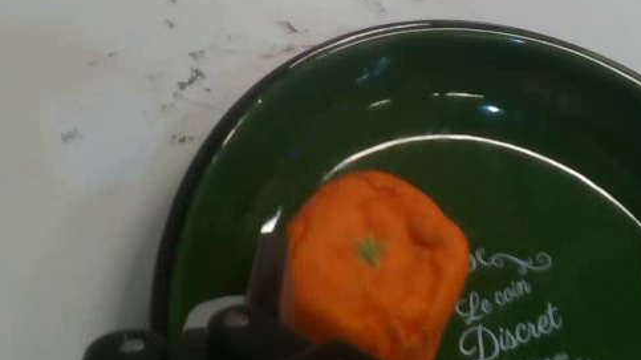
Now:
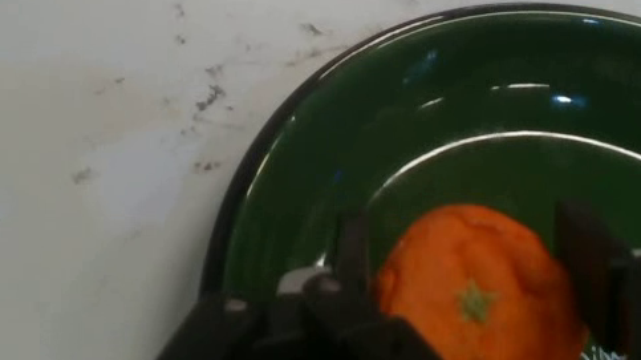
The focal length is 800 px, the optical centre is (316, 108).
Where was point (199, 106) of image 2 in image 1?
[180, 85]
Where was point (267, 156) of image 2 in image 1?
[233, 130]
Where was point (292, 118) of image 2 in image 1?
[259, 101]
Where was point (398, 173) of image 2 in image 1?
[347, 161]
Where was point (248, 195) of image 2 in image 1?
[213, 164]
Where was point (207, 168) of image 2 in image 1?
[182, 140]
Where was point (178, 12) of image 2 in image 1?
[170, 0]
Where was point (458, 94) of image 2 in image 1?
[405, 97]
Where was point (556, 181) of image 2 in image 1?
[482, 179]
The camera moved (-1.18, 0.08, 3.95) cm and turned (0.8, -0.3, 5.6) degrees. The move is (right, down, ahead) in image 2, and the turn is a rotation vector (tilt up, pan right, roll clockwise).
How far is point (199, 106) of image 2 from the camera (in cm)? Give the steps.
Same point in image 1: (180, 85)
Lens distortion: small
With the camera's turn undone = (180, 85) rotated by (-0.8, 0.3, -5.6) degrees = (183, 109)
Disparity in x = 183 − 199 = -16 px
Pixels from centre = 183 − 316 = -133 px
Depth = (focal length × move right − pixels from centre × move ahead) ÷ disparity = (800 × (-1.18) − (-133) × 3.95) ÷ (-16) = (-944 − (-525.35)) ÷ (-16) = -418.65 ÷ (-16) = 26.2 cm
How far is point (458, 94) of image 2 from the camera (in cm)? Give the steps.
Same point in image 1: (405, 97)
Lens distortion: small
With the camera's turn undone = (405, 97) rotated by (-0.8, 0.3, -5.6) degrees = (408, 99)
Disparity in x = 408 − 458 = -50 px
Pixels from centre = 408 − 316 = 92 px
Depth = (focal length × move right − pixels from centre × move ahead) ÷ disparity = (800 × (-1.18) − 92 × 3.95) ÷ (-50) = (-944 − 363.4) ÷ (-50) = -1307.4 ÷ (-50) = 26.1 cm
